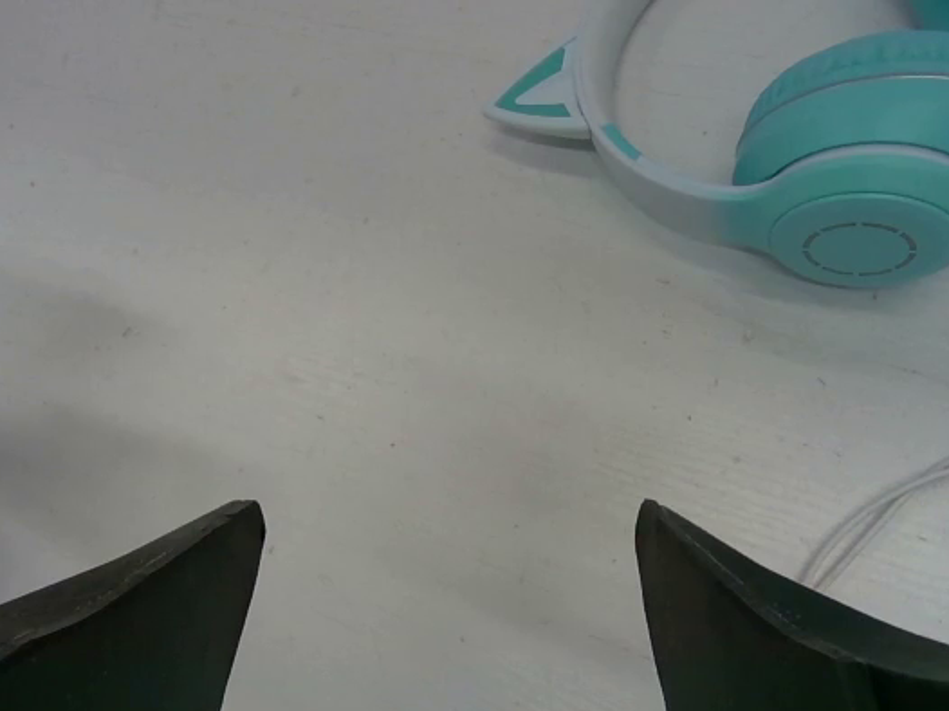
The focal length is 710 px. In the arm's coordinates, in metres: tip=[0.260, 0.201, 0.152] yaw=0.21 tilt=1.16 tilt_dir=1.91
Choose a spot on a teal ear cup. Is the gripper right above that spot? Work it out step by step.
Teal ear cup: at (928, 125)
Spot straight below the gripper: (562, 571)
Gap right in the picture ≈ 0.122 m
Gap up in the picture ≈ 0.116 m
Picture right, in the arm's axes = (cos(yaw), sin(yaw)) = (cos(0.21), sin(0.21)) = (0.978, 0.208)
Picture up, in the arm's axes = (-sin(yaw), cos(yaw)) = (-0.208, 0.978)
Move = gap right × picture right + gap up × picture up = 0.122 × (0.978, 0.208) + 0.116 × (-0.208, 0.978) = (0.095, 0.139) m
Goal = tip + move = (0.260, 0.201) + (0.095, 0.139) = (0.355, 0.340) m
Length of the move = √(0.095² + 0.139²) = 0.168 m
Lined up (within 0.02 m)? 0.168 ≥ 0.02, so no
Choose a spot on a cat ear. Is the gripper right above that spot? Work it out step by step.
Cat ear: at (538, 103)
Spot straight below the gripper: (562, 571)
Gap right in the picture ≈ 0.001 m
Gap up in the picture ≈ 0.188 m
Picture right, in the arm's axes = (cos(yaw), sin(yaw)) = (cos(0.21), sin(0.21)) = (0.978, 0.208)
Picture up, in the arm's axes = (-sin(yaw), cos(yaw)) = (-0.208, 0.978)
Move = gap right × picture right + gap up × picture up = 0.001 × (0.978, 0.208) + 0.188 × (-0.208, 0.978) = (-0.038, 0.184) m
Goal = tip + move = (0.260, 0.201) + (-0.038, 0.184) = (0.222, 0.385) m
Length of the move = √((-0.038)² + 0.184²) = 0.188 m
Lined up (within 0.02 m)? 0.188 ≥ 0.02, so no
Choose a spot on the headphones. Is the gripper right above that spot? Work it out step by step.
Headphones: at (886, 145)
Spot straight below the gripper: (562, 571)
Gap right in the picture ≈ 0.112 m
Gap up in the picture ≈ 0.113 m
Picture right, in the arm's axes = (cos(yaw), sin(yaw)) = (cos(0.21), sin(0.21)) = (0.978, 0.208)
Picture up, in the arm's axes = (-sin(yaw), cos(yaw)) = (-0.208, 0.978)
Move = gap right × picture right + gap up × picture up = 0.112 × (0.978, 0.208) + 0.113 × (-0.208, 0.978) = (0.086, 0.134) m
Goal = tip + move = (0.260, 0.201) + (0.086, 0.134) = (0.346, 0.335) m
Length of the move = √(0.086² + 0.134²) = 0.159 m
Lined up (within 0.02 m)? 0.159 ≥ 0.02, so no
